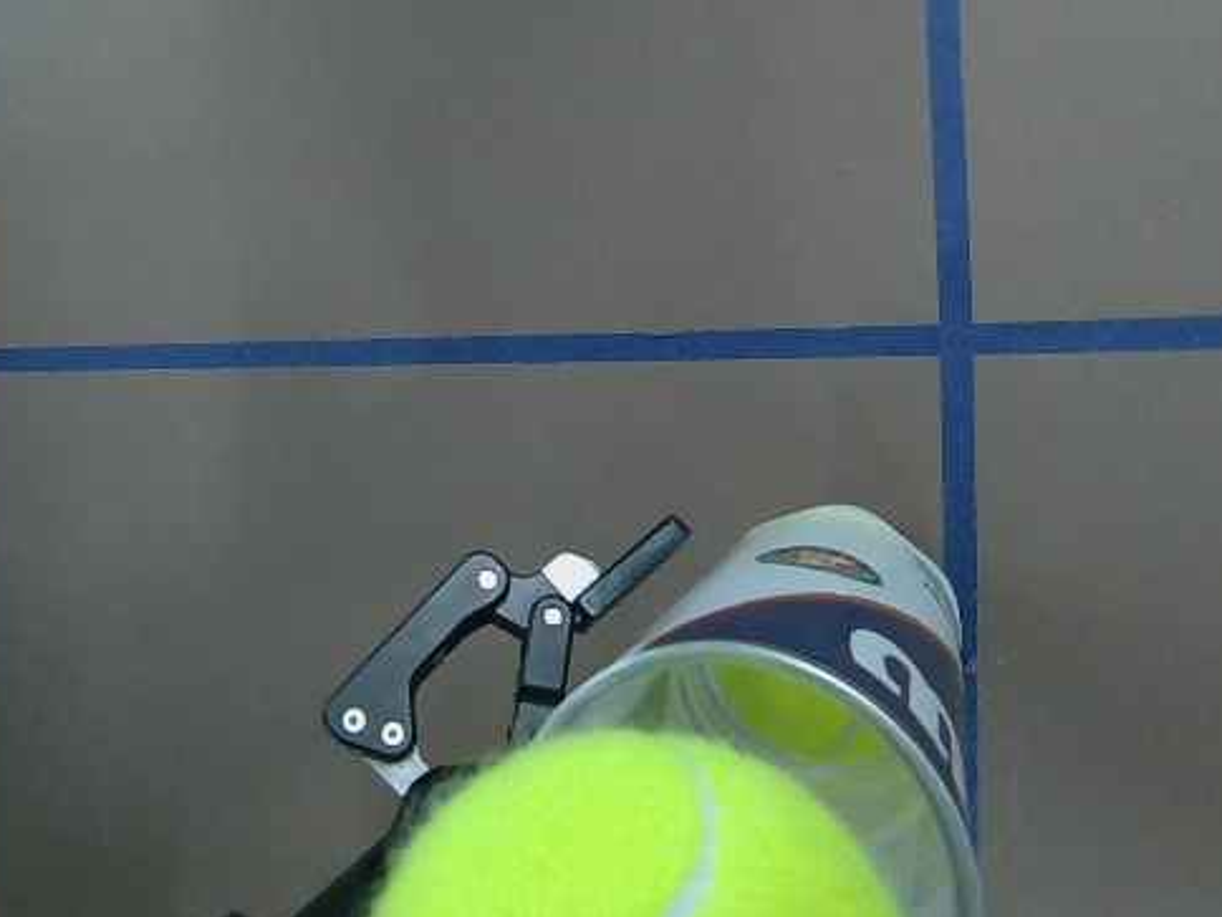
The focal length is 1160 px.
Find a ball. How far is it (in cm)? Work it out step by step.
Pixel: (602, 847)
Edges: (400, 848), (857, 848)
Span in the image = 857 − 400 = 457 px
Actual span ≈ 5.2 cm
Distance from the camera = focal length × actual span / span in the image = 1160 × 5.2 / 457 = 13.2 cm
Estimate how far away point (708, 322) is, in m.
0.396
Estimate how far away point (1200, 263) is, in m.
0.348
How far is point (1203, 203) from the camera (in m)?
0.347
